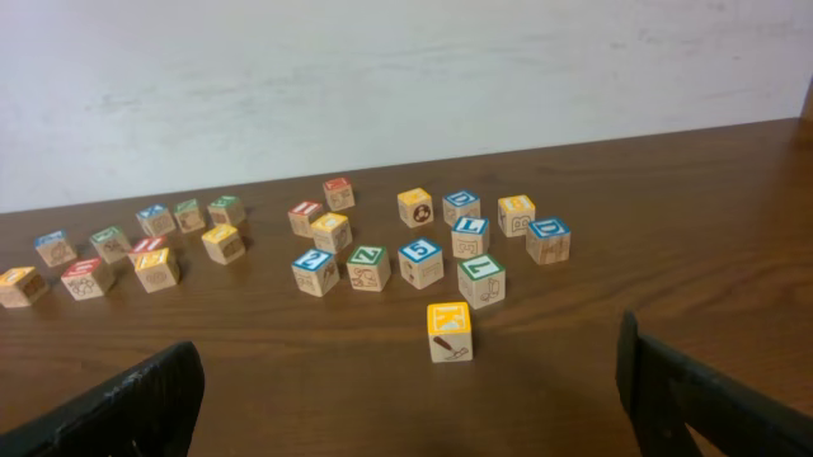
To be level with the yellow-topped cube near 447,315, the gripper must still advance 0.173 m.
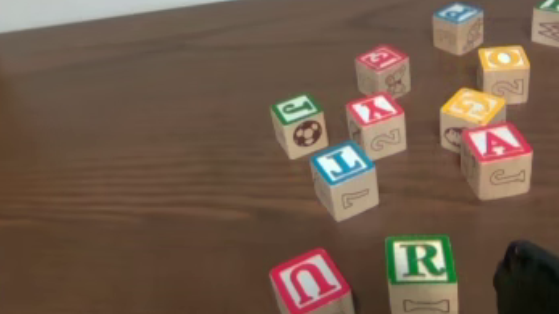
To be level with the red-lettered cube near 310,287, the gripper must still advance 0.106 m.
